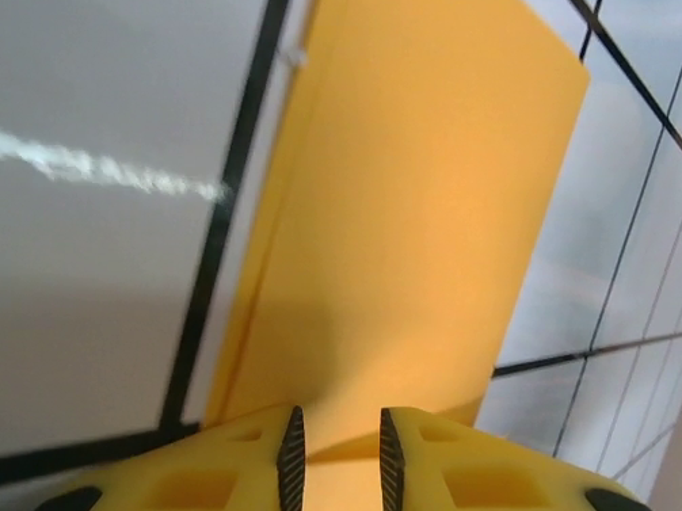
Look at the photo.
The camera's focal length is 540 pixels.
**Question:** is the paper at (418, 178) closer than 20 centimetres to the camera
Write 1 for yes and 0 for no.
**Answer:** 1

**Question:** If I'm looking through this camera, how far away is the spot at pixel (46, 454)? Spell it out.
**Answer:** six centimetres

**Question:** What is the direct line distance between the spot at pixel (389, 264) and the paper at (418, 178)? Spell it out.
**Answer:** two centimetres

